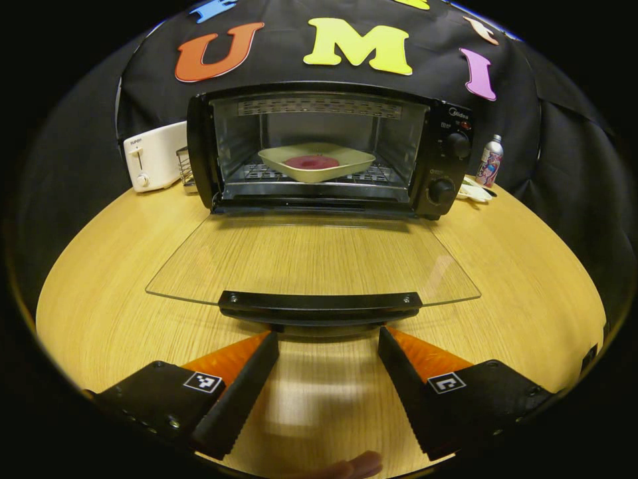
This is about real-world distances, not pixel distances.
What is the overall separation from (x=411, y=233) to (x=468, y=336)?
15.7 cm

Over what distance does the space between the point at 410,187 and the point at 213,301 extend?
24.9 cm

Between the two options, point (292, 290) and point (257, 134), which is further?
point (257, 134)

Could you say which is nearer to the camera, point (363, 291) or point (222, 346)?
point (222, 346)

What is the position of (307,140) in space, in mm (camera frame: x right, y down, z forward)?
(-27, -233, 395)

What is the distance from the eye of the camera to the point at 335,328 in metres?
0.130

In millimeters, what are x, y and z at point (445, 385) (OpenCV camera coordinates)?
(50, 67, 54)

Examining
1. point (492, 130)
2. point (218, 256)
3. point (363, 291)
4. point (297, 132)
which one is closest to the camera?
point (363, 291)

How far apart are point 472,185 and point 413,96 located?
347 mm

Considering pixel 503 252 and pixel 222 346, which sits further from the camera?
pixel 503 252

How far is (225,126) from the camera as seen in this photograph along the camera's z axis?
0.217 m

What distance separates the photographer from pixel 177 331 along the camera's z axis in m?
0.134

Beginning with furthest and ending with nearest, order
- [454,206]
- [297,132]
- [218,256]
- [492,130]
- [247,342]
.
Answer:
[492,130] → [297,132] → [454,206] → [218,256] → [247,342]

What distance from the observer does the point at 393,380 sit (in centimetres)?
9.3

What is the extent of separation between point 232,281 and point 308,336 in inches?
3.69

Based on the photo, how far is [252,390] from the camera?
0.259 ft

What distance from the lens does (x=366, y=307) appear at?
0.121 m

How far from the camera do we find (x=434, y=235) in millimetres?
243

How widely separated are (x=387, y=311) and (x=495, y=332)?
0.126 metres

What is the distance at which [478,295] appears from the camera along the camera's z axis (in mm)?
162

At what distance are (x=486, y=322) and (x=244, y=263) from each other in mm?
244

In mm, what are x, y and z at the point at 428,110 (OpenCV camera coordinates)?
(110, -154, 160)

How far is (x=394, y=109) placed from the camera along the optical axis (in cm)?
22.0
